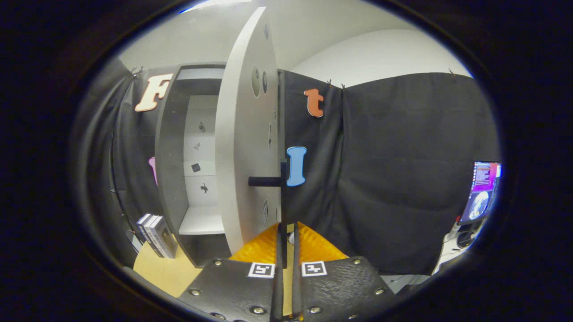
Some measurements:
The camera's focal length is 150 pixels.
Q1. Checking: how far is the surface at [336, 218] from my camera right now? Answer in centimetres. Leave out the unit.
A1. 132.1

Q2. Checking: how far is the surface at [288, 151] from my camera right now? Answer in centimetres. Leave out the unit.
A2. 106.9

Q3. Checking: how far is the surface at [294, 214] from my camera right now? Answer in centimetres. Leave out the unit.
A3. 116.4

